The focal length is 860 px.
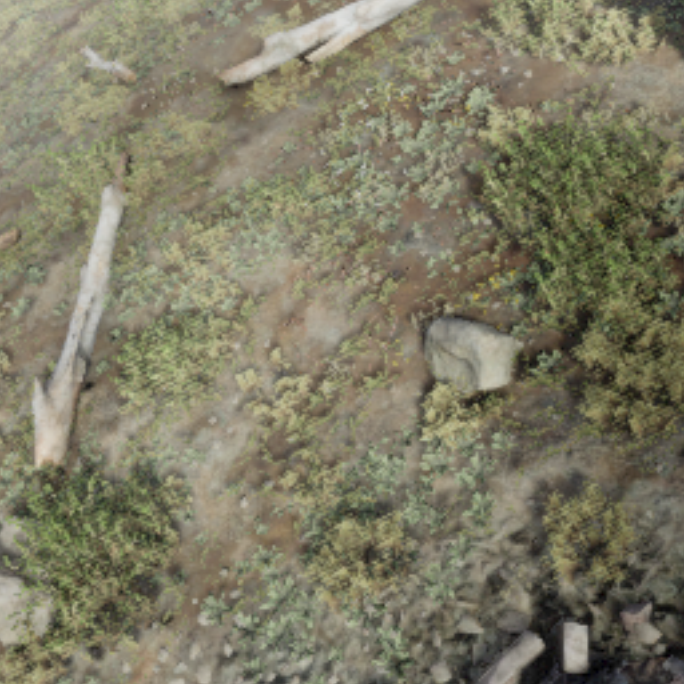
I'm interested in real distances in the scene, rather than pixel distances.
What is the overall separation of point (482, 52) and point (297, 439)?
600cm

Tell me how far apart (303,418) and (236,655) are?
2.37 meters

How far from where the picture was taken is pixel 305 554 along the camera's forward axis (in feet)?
27.7

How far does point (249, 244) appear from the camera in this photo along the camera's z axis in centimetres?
1096

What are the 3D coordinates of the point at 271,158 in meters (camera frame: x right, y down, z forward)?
(-1.01, -2.63, 11.80)

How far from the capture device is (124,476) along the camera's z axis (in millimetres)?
9726

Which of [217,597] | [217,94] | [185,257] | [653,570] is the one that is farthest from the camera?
[217,94]

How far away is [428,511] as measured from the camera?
27.1 feet

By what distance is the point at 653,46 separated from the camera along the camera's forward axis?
10518 millimetres

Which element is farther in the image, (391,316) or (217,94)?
(217,94)

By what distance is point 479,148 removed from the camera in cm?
1054

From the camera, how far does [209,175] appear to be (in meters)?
12.0

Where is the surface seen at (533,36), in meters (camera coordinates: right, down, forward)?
(2.49, -4.03, 10.89)

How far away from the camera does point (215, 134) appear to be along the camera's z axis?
12432mm

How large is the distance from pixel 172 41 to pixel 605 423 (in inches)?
391

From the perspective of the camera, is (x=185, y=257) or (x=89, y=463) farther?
(x=185, y=257)

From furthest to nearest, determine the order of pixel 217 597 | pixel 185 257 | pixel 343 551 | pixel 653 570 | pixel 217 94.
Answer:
pixel 217 94 > pixel 185 257 > pixel 217 597 > pixel 343 551 > pixel 653 570

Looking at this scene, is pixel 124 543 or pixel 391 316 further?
pixel 391 316

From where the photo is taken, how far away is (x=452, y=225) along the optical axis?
395 inches

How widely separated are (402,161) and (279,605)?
5.52 metres

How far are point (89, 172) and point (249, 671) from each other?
8.04 metres

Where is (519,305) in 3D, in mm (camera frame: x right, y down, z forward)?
(1856, -434, 9170)

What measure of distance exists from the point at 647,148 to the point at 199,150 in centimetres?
621
